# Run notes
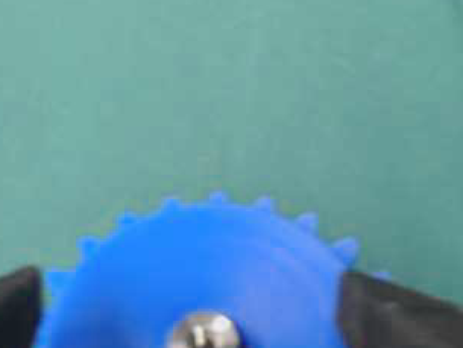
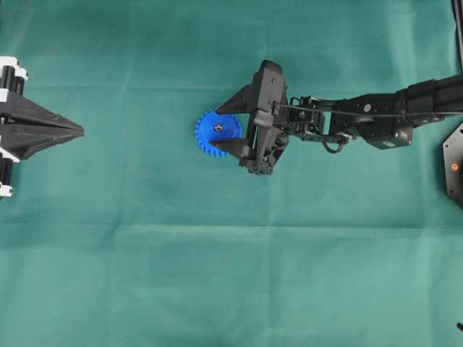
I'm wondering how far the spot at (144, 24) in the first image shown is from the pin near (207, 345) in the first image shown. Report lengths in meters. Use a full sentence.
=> The straight-line distance between the pin near (207, 345) in the first image shown and the spot at (144, 24) in the first image shown is 0.125 metres.
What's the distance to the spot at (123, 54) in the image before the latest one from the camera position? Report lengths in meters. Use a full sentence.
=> The distance between the camera and the spot at (123, 54) in the image before the latest one comes out to 0.259 metres.
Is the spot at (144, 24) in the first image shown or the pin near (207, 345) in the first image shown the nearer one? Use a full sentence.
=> In the depth comparison of the spot at (144, 24) in the first image shown and the pin near (207, 345) in the first image shown, the closer one is the pin near (207, 345) in the first image shown.
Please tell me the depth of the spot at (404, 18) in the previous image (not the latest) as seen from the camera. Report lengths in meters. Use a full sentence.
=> The camera is separated from the spot at (404, 18) in the previous image (not the latest) by 0.262 metres.
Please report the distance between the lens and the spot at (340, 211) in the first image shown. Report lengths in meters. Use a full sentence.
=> The spot at (340, 211) in the first image shown lies at roughly 0.232 metres from the camera.
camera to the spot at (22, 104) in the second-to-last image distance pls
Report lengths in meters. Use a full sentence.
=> From where the picture was taken, the spot at (22, 104) in the second-to-last image is about 0.252 metres away.
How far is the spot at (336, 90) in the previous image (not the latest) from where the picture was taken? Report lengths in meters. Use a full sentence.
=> The image puts the spot at (336, 90) in the previous image (not the latest) at a depth of 0.251 metres.
